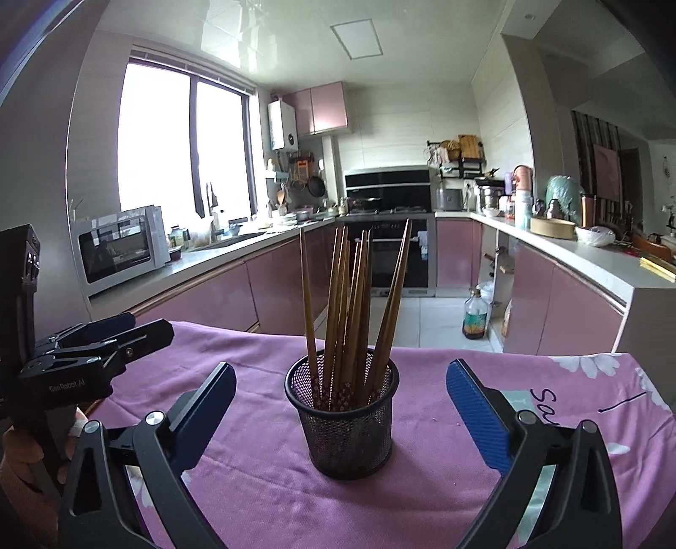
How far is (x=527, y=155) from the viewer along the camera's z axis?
1.178 m

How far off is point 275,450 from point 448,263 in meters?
2.229

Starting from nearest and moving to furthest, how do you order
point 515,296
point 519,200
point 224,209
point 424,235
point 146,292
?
1. point 146,292
2. point 515,296
3. point 519,200
4. point 224,209
5. point 424,235

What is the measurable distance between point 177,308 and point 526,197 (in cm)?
186.4

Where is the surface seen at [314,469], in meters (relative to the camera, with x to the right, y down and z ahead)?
(-0.024, 0.165, 0.200)

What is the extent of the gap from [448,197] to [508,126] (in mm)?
868

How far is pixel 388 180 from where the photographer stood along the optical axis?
243.0cm

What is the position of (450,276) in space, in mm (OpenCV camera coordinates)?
(997, -144, 2197)

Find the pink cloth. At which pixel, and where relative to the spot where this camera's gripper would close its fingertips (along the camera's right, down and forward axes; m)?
(262, 477), offset (-0.073, 0.137, 0.061)

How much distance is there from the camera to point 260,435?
243 mm

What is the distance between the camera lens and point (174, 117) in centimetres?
118.0

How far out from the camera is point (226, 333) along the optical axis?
44.7cm

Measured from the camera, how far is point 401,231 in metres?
2.181

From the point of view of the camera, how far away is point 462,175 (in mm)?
2268

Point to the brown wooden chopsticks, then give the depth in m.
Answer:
[355,313], 0.227 m

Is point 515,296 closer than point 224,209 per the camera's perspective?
Yes

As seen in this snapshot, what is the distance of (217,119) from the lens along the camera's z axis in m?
1.597

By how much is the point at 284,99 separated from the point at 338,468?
309.8 centimetres

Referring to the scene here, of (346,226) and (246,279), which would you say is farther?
(346,226)

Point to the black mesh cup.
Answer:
[343,414]
